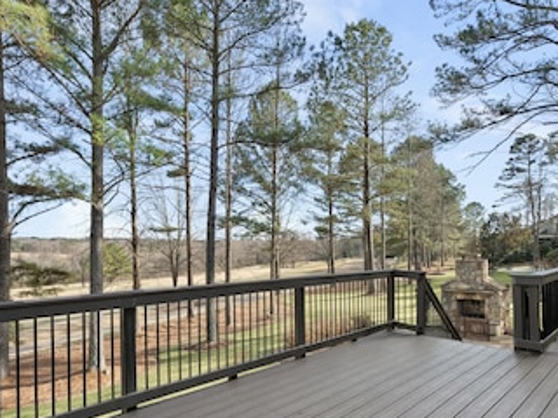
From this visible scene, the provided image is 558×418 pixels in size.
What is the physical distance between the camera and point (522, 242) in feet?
77.8

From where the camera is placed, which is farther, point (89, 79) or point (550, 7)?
point (550, 7)

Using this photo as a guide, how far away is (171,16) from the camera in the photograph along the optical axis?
28.5ft

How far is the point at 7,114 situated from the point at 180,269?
9513 millimetres

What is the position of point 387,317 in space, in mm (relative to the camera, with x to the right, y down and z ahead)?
(1476, 1529, 5851)

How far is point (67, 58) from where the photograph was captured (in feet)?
24.6

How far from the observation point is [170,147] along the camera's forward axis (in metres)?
12.2

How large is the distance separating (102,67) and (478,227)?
27.1 meters

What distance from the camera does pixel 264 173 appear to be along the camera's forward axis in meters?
15.5

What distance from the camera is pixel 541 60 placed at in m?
10.3

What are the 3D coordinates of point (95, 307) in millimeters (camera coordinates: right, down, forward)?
(-1277, 689, 2813)

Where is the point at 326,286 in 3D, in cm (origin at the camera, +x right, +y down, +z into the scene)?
(54, 94, 499)

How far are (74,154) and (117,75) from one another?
6.38 ft

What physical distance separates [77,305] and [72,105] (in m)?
6.61

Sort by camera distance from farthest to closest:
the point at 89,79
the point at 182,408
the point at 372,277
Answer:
the point at 89,79
the point at 372,277
the point at 182,408

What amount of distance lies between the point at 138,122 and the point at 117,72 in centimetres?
151

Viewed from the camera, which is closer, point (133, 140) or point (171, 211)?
point (133, 140)

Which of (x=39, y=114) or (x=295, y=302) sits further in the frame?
(x=39, y=114)

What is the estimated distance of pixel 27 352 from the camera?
1089 cm

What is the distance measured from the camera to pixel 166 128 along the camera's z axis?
11.5 metres

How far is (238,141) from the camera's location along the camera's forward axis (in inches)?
401

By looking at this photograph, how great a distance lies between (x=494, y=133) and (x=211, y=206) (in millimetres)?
6947

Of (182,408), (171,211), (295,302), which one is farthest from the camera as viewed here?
(171,211)
